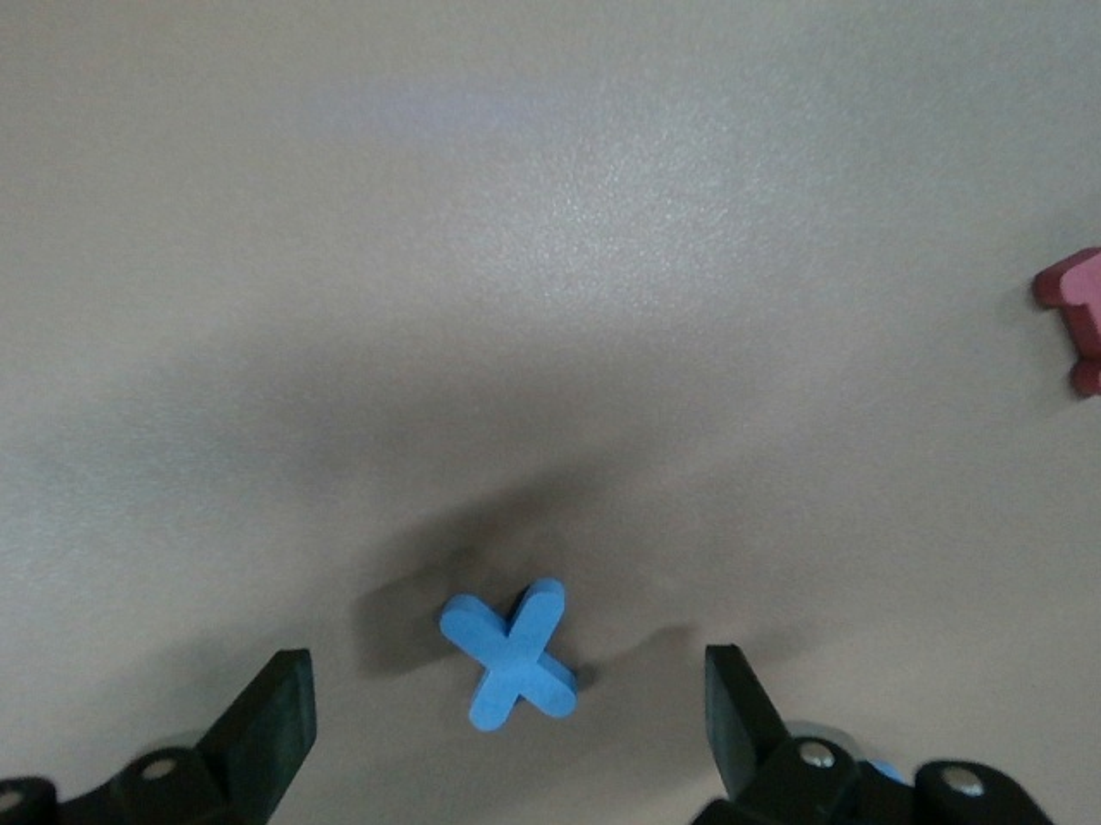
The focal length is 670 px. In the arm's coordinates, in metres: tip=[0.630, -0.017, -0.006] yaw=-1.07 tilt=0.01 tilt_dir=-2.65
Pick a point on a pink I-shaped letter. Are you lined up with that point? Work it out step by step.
Pink I-shaped letter: pixel (1069, 287)
Spot straight below the gripper: (510, 657)
Gap right in the picture ~ 0.124 m
Gap up in the picture ~ 0.087 m
Picture right, in the arm's axes = (cos(yaw), sin(yaw)) = (cos(-1.07), sin(-1.07)) = (0.480, -0.877)
Picture up, in the arm's axes = (-sin(yaw), cos(yaw)) = (0.877, 0.480)
Move = gap right * picture right + gap up * picture up = 0.124 * (0.480, -0.877) + 0.087 * (0.877, 0.480) = (0.136, -0.067) m
New position = tip + move = (0.630, -0.017) + (0.136, -0.067) = (0.766, -0.084) m
Distance to move = sqrt(0.136**2 + (-0.067)**2) = 0.152 m
Lined up (within 0.02 m)? 0.152 >= 0.02, so no
